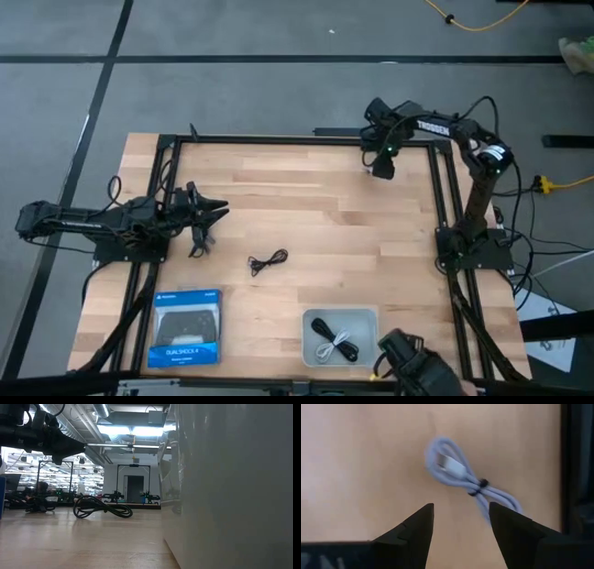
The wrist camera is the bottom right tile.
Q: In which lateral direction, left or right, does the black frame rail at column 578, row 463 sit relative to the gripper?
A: right
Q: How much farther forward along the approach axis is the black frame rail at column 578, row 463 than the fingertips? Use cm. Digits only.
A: 3.8
